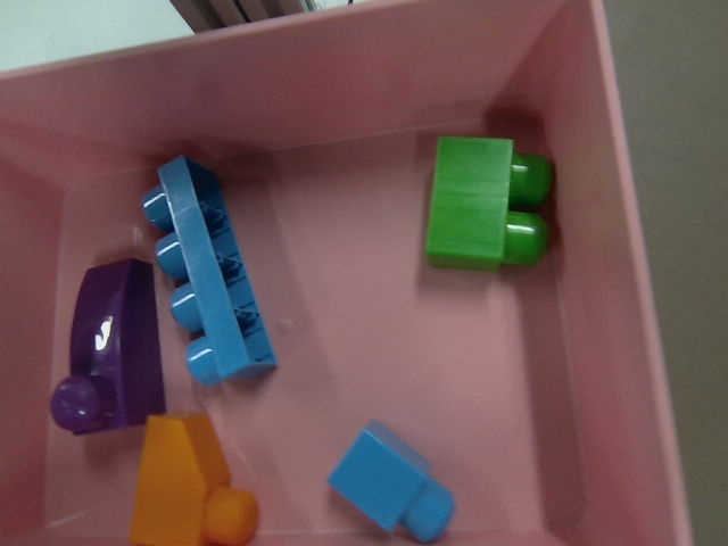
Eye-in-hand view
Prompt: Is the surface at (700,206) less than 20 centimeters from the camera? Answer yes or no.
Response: no

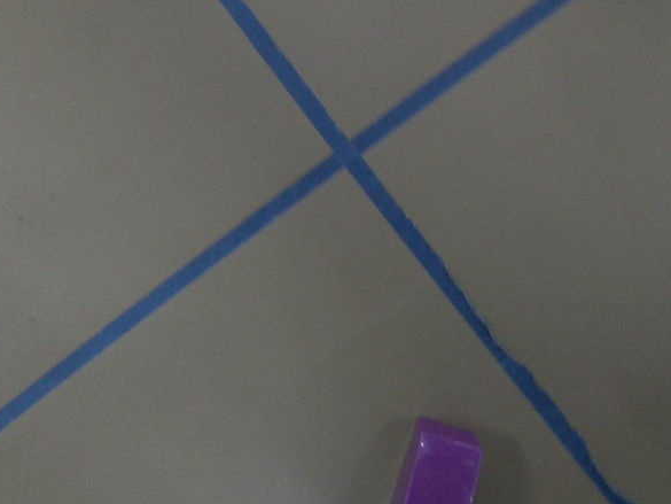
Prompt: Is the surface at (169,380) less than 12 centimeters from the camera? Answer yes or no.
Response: no

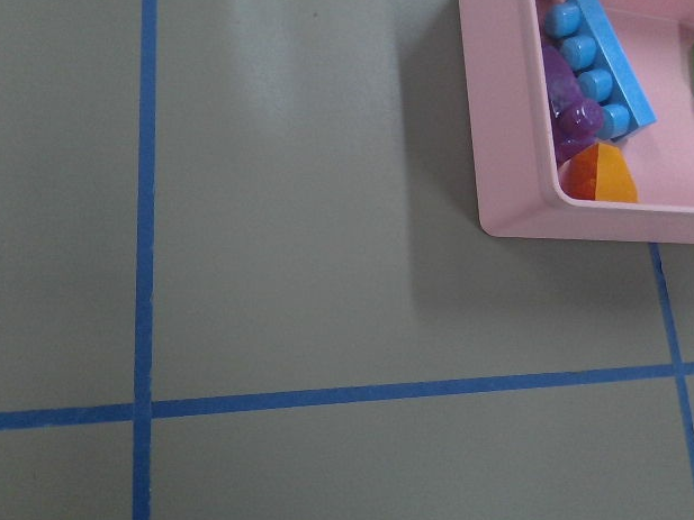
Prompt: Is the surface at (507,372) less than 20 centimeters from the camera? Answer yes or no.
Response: no

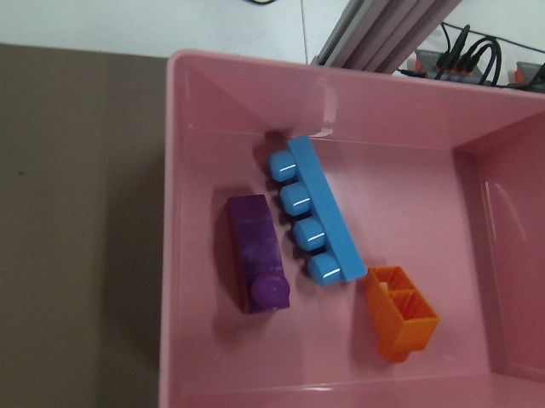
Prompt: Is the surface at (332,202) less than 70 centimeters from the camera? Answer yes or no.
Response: yes

